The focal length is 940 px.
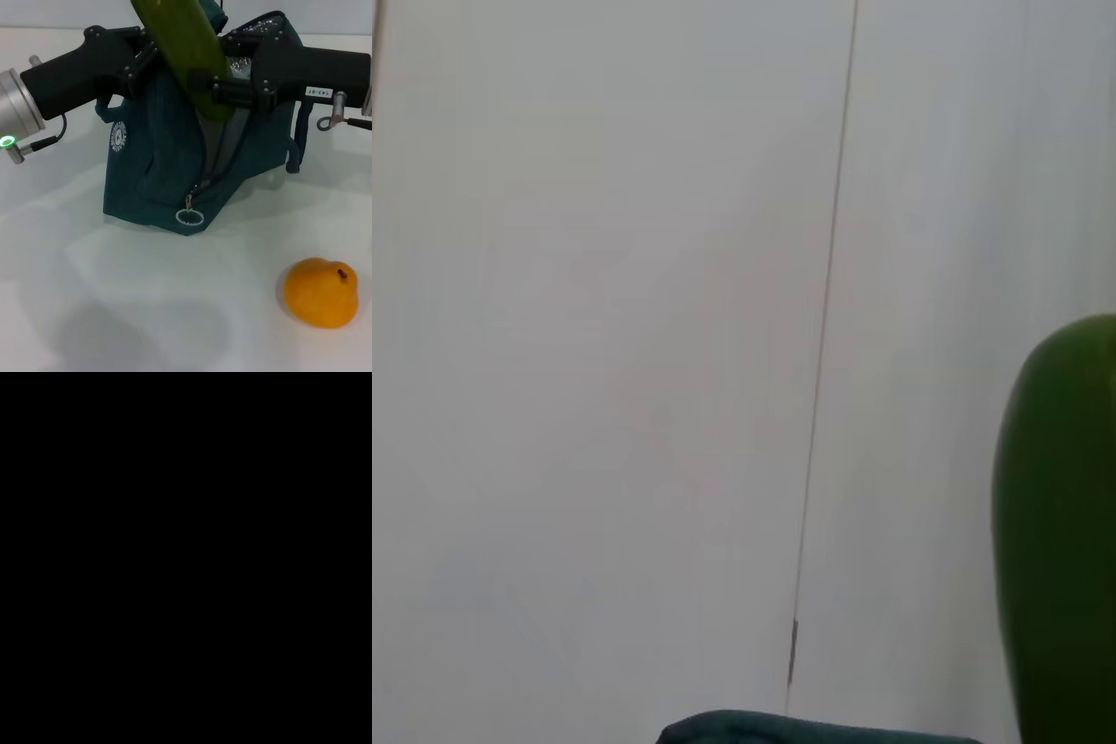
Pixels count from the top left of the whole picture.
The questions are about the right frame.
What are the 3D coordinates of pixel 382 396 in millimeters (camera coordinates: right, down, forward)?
(-135, 9, 347)

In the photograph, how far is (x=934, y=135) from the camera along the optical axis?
2.557 ft

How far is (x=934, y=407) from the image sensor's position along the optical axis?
81.9 centimetres

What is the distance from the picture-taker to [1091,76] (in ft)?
3.869

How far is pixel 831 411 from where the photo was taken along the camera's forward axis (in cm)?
65.7

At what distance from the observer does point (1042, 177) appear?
3.388ft

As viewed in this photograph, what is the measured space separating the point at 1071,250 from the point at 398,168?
0.955 meters

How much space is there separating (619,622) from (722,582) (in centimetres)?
9.4

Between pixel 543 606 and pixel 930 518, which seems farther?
pixel 930 518

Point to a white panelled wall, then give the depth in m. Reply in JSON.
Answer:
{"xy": [595, 342], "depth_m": 0.446}

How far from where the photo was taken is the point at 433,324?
0.365 meters

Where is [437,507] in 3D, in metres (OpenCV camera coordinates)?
(-0.122, 0.054, 0.372)

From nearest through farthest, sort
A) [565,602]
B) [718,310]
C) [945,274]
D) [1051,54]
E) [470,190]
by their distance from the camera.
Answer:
[470,190]
[565,602]
[718,310]
[945,274]
[1051,54]

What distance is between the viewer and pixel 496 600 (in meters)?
0.402

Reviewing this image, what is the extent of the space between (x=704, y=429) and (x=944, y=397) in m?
0.365

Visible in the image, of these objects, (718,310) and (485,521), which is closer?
(485,521)

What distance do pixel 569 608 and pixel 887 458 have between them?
0.359 meters

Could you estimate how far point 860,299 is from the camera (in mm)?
684
